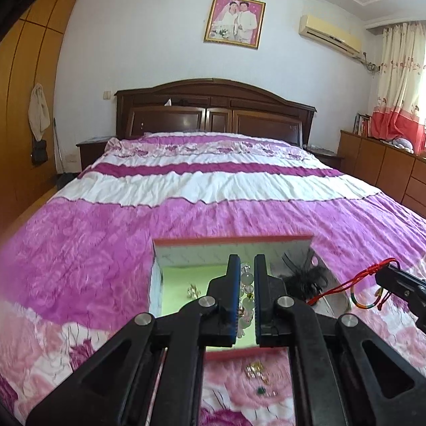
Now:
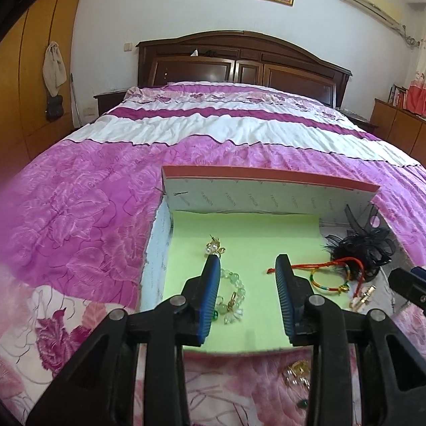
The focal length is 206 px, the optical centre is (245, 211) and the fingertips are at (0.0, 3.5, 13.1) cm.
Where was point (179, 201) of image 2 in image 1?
[165, 261]
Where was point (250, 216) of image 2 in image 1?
[216, 267]
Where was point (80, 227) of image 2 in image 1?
[93, 279]
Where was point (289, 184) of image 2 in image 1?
[240, 244]
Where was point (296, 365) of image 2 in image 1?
[253, 364]
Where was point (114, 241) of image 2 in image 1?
[121, 289]
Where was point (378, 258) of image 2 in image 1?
[314, 291]
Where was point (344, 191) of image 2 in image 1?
[283, 243]
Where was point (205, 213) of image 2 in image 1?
[184, 267]
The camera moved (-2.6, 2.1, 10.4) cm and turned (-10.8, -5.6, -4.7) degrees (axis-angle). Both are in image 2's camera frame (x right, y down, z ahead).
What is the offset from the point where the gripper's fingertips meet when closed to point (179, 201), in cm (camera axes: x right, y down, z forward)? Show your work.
Match in image 1: (165, 261)
Lens distortion: too large to triangulate
Depth by eye ≈ 22.5 cm
Right of the camera ≈ -7.6 cm
Down from the camera ≈ -1.1 cm
Offset = (right, down, depth) − fingertips = (-7.6, -1.1, 22.5) − (0.0, 3.5, 13.1) = (-7.6, -4.6, 9.4) cm
Would closing now pinch that exact spot? no
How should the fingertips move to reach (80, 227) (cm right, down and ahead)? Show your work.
Match in image 1: (93, 279)
Lens distortion: too large to triangulate
Depth by eye ≈ 20.1 cm
Right of the camera ≈ -21.2 cm
Down from the camera ≈ 2.0 cm
Offset = (right, down, depth) − fingertips = (-21.2, 2.0, 20.1) − (0.0, 3.5, 13.1) = (-21.2, -1.5, 7.0) cm
Would closing now pinch that exact spot? no
